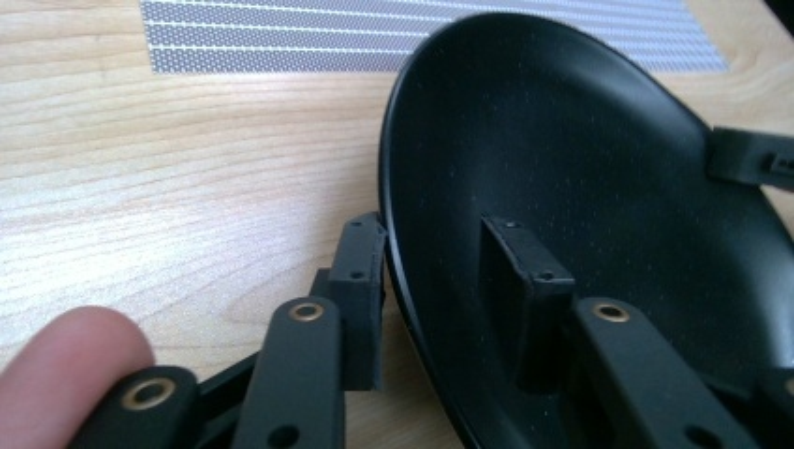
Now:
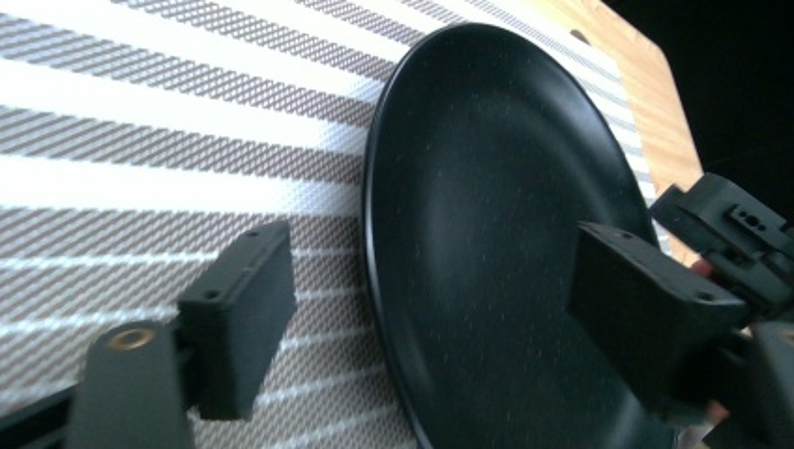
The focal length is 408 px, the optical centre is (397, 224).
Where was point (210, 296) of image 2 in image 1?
on the gripper
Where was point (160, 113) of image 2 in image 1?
out of view
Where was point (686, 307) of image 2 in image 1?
on the gripper
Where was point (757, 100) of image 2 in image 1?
out of view
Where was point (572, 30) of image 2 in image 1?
out of view
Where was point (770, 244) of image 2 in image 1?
out of view
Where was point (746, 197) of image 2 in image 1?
moved
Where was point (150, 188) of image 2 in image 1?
out of view
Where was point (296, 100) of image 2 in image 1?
out of view
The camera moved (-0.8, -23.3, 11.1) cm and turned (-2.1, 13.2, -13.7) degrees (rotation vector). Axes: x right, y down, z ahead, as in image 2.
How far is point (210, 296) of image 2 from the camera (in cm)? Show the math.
Same point in image 1: it moves with the camera, so can't triangulate
Depth ≈ 6.3 cm
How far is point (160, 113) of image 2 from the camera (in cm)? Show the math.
Same point in image 1: out of view, so can't triangulate
Depth ≈ 10.8 cm
